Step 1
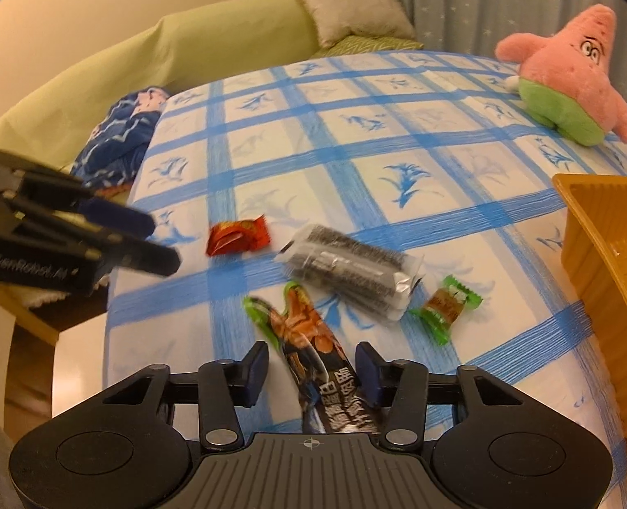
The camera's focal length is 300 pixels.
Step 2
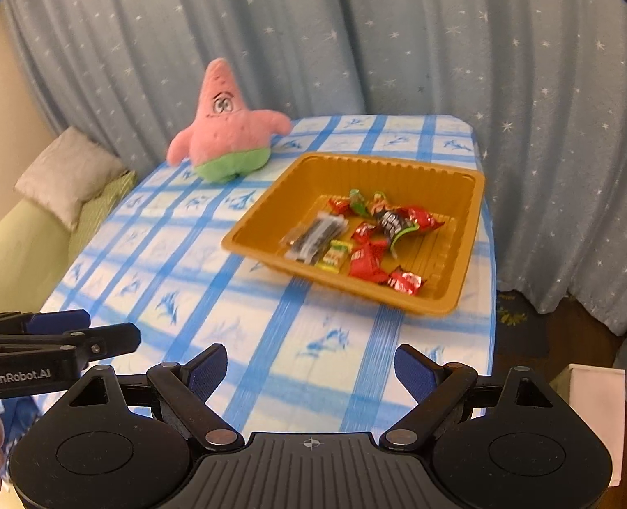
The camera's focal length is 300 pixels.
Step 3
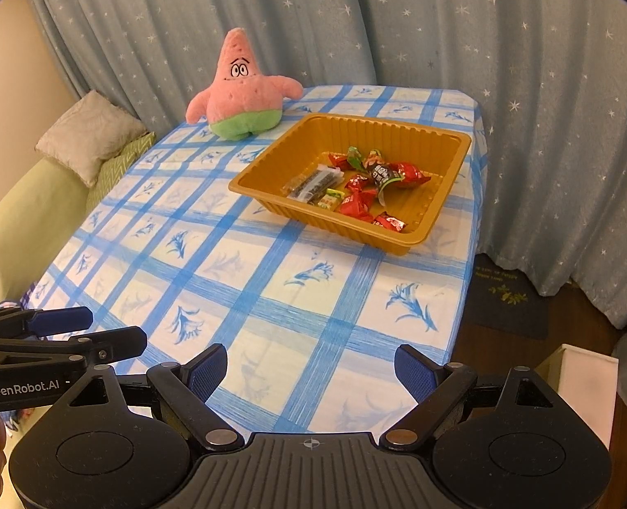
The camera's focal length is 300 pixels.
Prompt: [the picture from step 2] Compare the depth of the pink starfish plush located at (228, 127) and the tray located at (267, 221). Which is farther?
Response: The more distant is the pink starfish plush.

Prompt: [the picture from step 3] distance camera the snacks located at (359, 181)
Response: 16.2 inches.

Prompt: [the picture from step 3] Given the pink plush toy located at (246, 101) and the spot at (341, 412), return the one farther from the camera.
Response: It would be the pink plush toy located at (246, 101).

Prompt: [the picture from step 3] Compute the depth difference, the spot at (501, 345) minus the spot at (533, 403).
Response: Around 34.1 inches deeper.

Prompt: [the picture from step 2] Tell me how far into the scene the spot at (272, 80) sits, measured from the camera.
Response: The depth is 32.6 inches.

